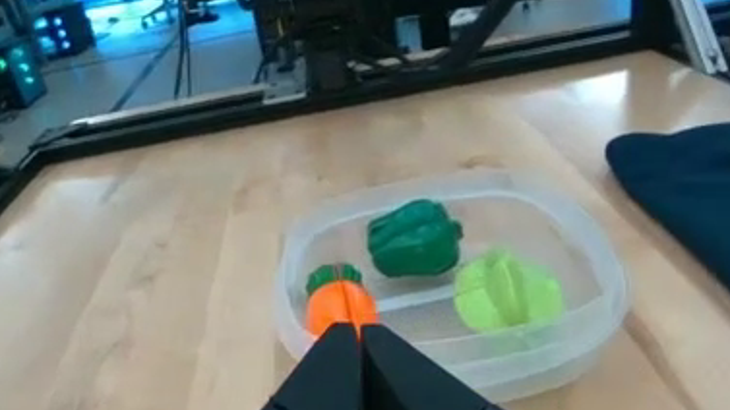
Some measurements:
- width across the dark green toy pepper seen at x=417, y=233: 5.5 cm
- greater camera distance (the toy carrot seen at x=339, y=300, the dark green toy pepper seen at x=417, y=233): the dark green toy pepper
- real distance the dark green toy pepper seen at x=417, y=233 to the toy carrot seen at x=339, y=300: 8.0 cm
